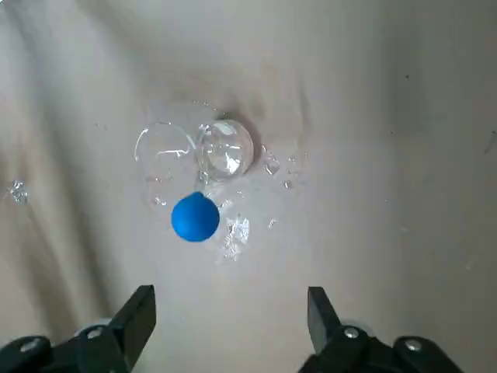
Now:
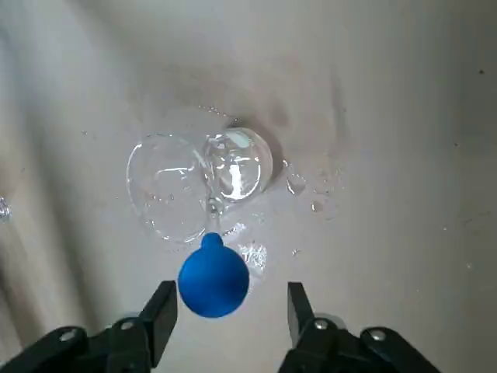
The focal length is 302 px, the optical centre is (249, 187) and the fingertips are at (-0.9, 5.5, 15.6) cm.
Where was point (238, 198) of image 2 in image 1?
[225, 177]
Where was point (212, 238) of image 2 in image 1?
[196, 193]
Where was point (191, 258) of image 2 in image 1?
[179, 204]
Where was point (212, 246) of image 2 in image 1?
[195, 196]
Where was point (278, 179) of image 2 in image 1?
[258, 162]
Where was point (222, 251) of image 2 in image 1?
[202, 199]
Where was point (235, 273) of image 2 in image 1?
[210, 214]
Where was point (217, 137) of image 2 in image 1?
[208, 127]
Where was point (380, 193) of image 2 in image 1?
[338, 172]
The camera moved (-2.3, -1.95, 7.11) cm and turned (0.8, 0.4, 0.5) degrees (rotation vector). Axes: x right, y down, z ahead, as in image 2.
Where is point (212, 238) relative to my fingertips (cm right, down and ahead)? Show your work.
In image 1: (196, 193)
Lens distortion: small
With the camera's turn undone = (196, 193) rotated by (-0.8, -0.4, -0.5) degrees = (194, 198)
Shift in y = 198 - 238 = -40 px
Pixels from centre = 198 - 187 = 11 px
Depth = (focal length * move down - pixels from centre * move ahead) / shift = (302 * (-1.95) - 11 * 7.11) / (-40) = (-588.9 - 78.21) / (-40) = -667.11 / (-40) = 16.7 cm
Right of the camera = (x - centre x) * depth / focal length = (212 - 249) * 16.7 / 302 = -2.0 cm
Down from the camera = (y - centre y) * depth / focal length = (238 - 187) * 16.7 / 302 = 2.8 cm
Offset = (right, down, depth) - fingertips = (-2.0, 2.8, 16.7) - (-0.9, 5.5, 15.6) = (-1.1, -2.7, 1.1) cm
Is that point where the fingertips would close? no
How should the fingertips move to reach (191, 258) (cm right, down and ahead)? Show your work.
In image 1: (179, 204)
Lens distortion: small
With the camera's turn undone = (179, 204) rotated by (-0.8, -0.4, -0.5) degrees = (177, 209)
Shift in y = 209 - 258 = -49 px
Pixels from centre = 209 - 187 = 22 px
Depth = (focal length * move down - pixels from centre * move ahead) / shift = (302 * (-1.95) - 22 * 7.11) / (-49) = (-588.9 - 156.42) / (-49) = -745.32 / (-49) = 15.2 cm
Right of the camera = (x - centre x) * depth / focal length = (191 - 249) * 15.2 / 302 = -2.9 cm
Down from the camera = (y - centre y) * depth / focal length = (258 - 187) * 15.2 / 302 = 3.6 cm
Offset = (right, down, depth) - fingertips = (-2.9, 3.6, 15.2) - (-0.9, 5.5, 15.6) = (-2.0, -1.9, -0.4) cm
Is that point where the fingertips would close? no
